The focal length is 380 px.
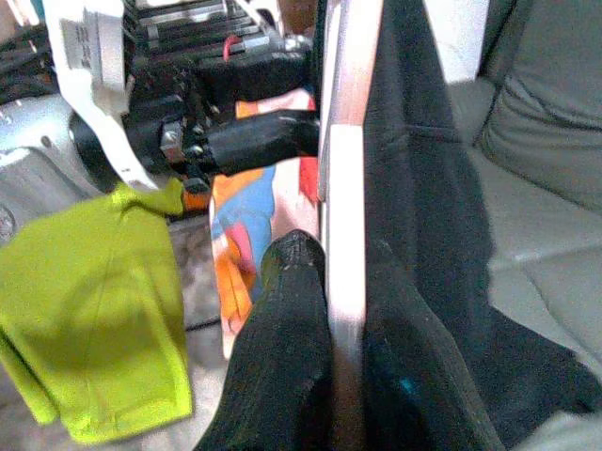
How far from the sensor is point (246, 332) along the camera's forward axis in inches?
2.55

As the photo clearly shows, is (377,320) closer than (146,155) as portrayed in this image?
Yes

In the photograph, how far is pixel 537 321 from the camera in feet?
1.862

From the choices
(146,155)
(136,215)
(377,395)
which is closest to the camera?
(377,395)

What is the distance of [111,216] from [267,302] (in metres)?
0.681

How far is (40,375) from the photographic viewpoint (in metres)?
0.601

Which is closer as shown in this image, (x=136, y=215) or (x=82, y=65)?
(x=82, y=65)

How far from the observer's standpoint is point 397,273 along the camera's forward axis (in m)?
0.075

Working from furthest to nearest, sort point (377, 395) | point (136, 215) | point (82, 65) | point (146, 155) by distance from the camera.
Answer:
point (136, 215) > point (146, 155) > point (82, 65) > point (377, 395)

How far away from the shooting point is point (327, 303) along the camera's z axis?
0.068 metres

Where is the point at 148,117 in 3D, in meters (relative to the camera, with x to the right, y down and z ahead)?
(-0.073, -0.051, 0.183)

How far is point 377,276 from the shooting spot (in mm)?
73

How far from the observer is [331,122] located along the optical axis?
80 millimetres

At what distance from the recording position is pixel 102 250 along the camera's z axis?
2.151 ft

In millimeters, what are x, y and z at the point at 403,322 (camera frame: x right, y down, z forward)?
(17, 17, 63)

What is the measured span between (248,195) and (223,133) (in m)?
0.391

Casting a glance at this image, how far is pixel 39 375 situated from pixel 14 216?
0.536 meters

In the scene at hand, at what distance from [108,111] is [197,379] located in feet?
3.053

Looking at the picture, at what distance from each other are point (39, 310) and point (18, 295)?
0.139 feet

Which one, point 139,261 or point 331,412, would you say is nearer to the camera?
point 331,412

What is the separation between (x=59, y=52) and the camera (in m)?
0.142

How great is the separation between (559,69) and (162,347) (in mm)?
1055

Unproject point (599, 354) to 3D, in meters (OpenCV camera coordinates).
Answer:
(0.410, 0.180, 0.519)
